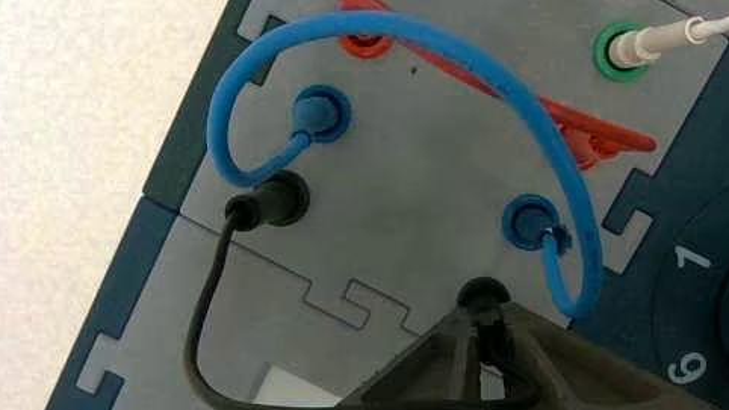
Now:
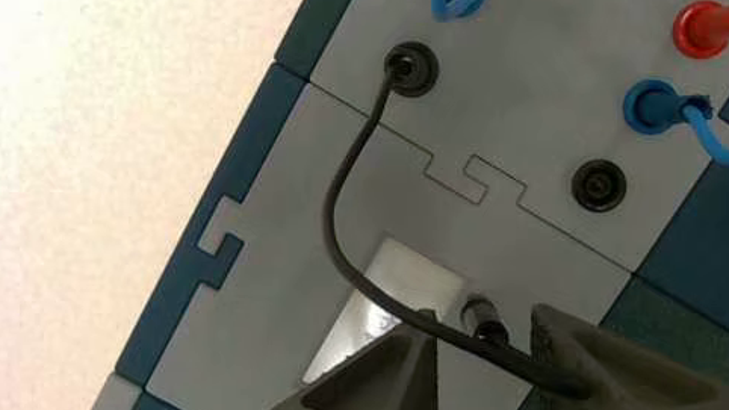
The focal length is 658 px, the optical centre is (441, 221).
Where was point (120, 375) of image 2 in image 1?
out of view
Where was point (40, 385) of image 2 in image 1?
out of view
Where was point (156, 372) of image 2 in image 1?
out of view
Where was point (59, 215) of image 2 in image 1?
out of view
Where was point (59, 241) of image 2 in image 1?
out of view
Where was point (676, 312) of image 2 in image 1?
out of view
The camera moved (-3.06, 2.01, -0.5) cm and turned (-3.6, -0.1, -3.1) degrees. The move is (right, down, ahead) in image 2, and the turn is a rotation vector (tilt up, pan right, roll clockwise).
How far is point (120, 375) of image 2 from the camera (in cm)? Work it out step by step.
Same point in image 1: out of view, so can't triangulate
Depth: about 18.5 cm
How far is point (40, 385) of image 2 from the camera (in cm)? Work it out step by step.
Same point in image 1: out of view, so can't triangulate
Depth: about 28.0 cm
